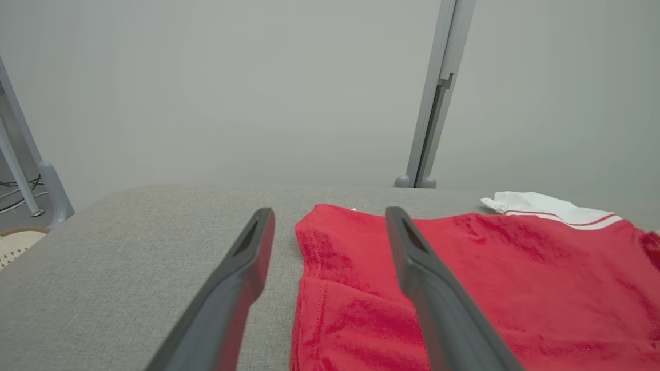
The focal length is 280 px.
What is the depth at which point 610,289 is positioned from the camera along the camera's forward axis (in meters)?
0.237

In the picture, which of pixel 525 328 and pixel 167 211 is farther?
pixel 167 211

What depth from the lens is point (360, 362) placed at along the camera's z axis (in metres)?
0.174

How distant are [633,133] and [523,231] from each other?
0.761m

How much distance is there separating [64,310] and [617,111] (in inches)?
43.04

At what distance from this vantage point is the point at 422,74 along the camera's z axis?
25.39 inches

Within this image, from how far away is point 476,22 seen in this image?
0.592 meters

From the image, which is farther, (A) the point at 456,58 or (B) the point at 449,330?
(A) the point at 456,58

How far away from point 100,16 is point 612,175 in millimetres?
1353

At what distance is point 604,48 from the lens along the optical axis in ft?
1.987

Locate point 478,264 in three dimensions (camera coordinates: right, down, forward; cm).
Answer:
(14.6, 7.7, 26.5)

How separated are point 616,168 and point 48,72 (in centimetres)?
148.7

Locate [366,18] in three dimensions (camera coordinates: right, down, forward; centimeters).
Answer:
(7.8, -35.3, 59.3)

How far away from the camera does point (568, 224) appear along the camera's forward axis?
1.079 ft

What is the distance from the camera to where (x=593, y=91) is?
0.650 meters

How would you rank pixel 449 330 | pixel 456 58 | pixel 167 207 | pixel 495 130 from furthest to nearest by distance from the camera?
pixel 495 130
pixel 456 58
pixel 167 207
pixel 449 330

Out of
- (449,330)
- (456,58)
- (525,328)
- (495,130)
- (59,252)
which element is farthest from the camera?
(495,130)

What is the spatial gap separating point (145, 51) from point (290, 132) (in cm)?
35.7

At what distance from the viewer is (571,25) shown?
1.928 ft

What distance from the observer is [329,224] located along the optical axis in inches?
11.14

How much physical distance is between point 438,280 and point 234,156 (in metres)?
0.730

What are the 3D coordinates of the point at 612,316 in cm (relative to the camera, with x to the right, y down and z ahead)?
(23.5, 10.9, 21.1)

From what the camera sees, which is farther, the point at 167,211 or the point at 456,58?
the point at 456,58
